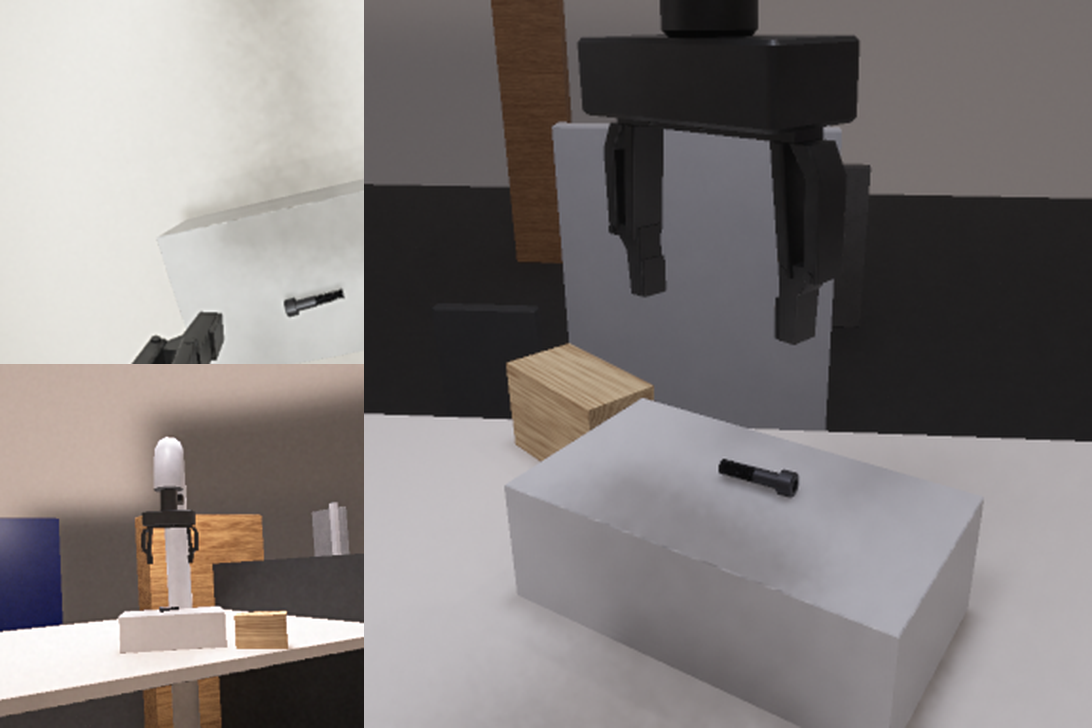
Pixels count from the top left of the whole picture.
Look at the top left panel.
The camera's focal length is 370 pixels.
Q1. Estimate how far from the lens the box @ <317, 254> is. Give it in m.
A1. 0.275 metres

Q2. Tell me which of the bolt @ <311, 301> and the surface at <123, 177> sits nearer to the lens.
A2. the bolt @ <311, 301>

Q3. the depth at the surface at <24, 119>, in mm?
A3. 468 millimetres

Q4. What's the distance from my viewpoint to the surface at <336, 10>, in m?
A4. 0.328 metres

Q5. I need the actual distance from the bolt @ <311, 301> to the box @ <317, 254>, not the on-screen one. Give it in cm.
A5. 3.9 centimetres

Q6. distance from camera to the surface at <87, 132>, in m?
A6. 0.434 metres

